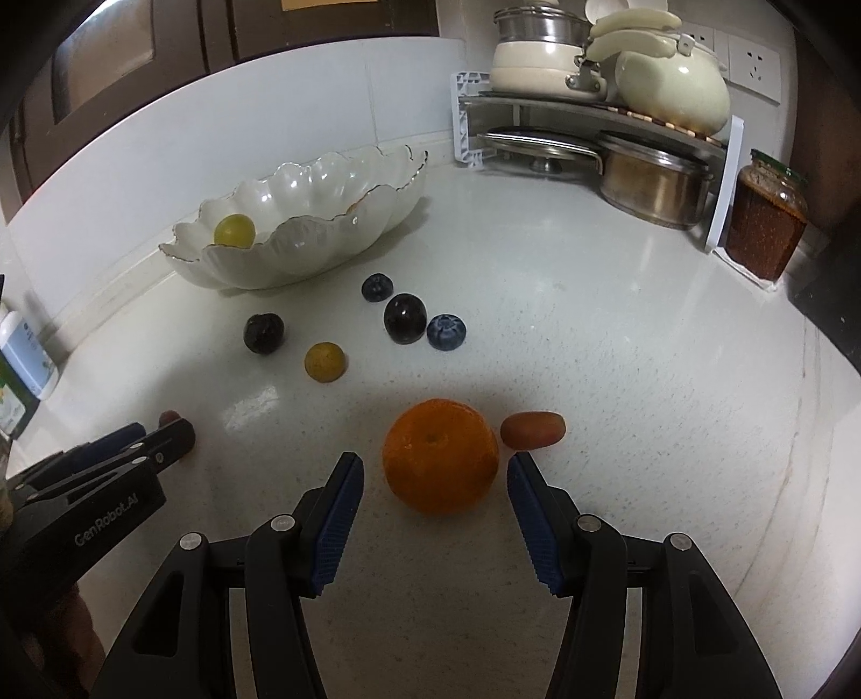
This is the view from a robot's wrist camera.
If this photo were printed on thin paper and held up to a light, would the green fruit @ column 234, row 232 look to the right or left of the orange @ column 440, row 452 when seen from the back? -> right
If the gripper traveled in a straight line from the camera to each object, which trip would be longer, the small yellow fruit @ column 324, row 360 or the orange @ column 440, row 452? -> the small yellow fruit
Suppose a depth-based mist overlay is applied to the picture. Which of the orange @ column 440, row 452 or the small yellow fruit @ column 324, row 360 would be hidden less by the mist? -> the orange
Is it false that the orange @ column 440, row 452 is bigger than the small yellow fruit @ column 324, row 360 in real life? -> no
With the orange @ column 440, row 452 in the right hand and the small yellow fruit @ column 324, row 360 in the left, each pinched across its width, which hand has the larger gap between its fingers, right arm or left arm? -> right arm
